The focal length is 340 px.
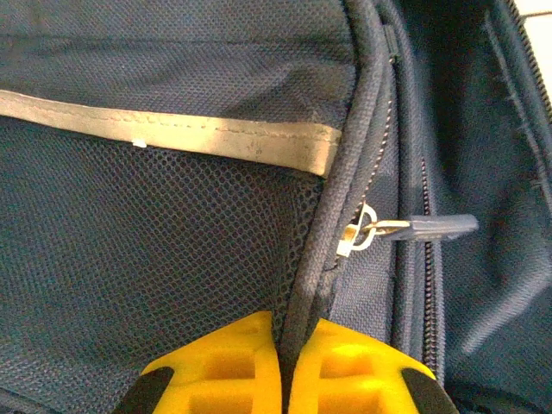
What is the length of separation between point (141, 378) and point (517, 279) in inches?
5.23

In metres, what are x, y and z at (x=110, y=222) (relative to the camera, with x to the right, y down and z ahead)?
(-0.055, 0.004, 0.114)

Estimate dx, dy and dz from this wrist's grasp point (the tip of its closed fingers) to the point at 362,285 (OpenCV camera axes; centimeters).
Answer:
(2.6, -1.1, 1.2)

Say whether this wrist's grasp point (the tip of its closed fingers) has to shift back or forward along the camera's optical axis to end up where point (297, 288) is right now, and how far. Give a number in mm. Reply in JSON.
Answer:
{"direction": "back", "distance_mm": 21}

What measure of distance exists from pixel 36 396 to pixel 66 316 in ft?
0.086

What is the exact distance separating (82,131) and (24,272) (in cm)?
5.6

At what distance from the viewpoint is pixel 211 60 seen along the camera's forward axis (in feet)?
0.320

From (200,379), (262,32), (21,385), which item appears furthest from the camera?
(21,385)

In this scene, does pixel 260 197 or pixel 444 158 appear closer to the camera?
pixel 260 197

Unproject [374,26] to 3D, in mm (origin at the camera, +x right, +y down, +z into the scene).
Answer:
(22, -41, 75)

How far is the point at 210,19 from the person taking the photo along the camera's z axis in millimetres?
97

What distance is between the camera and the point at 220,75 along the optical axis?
96 mm

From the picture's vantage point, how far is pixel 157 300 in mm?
106

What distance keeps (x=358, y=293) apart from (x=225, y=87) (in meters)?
0.072

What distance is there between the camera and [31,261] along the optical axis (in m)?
0.124

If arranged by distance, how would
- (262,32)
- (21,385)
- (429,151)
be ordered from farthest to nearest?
(429,151) > (21,385) > (262,32)

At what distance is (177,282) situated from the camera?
0.341 ft

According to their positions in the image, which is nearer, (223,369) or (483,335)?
(223,369)

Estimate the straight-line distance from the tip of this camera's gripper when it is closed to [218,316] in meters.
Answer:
0.019

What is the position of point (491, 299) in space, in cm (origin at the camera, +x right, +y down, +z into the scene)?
(8.3, 3.5, 13.0)

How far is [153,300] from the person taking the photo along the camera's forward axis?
0.347 feet

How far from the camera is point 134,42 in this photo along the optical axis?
0.353 feet

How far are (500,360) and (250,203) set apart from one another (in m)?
0.116

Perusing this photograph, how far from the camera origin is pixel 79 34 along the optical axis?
0.116 metres

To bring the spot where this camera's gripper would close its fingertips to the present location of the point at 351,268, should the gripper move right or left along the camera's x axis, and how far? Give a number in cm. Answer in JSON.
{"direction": "right", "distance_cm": 2.2}

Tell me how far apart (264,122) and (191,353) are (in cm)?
5.8
